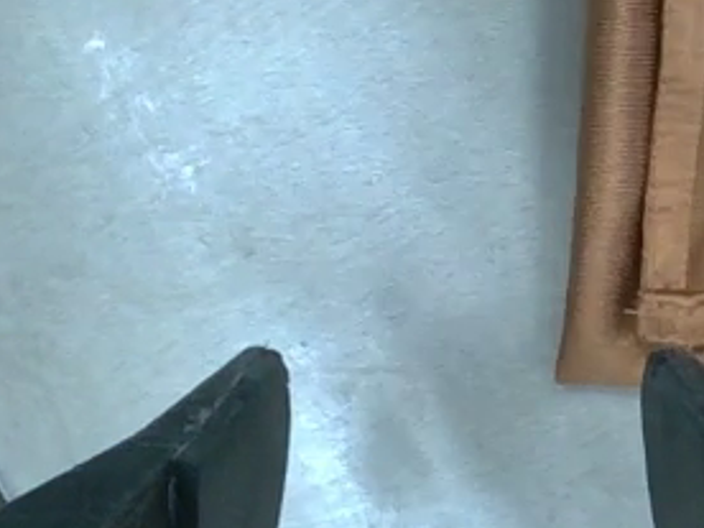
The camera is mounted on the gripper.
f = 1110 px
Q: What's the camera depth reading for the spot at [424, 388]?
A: 19.2 cm
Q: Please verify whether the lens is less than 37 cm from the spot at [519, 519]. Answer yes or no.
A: yes
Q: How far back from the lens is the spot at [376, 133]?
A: 19.0 cm
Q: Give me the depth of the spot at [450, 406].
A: 19.2 cm
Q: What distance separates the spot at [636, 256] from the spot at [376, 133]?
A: 4.9 cm
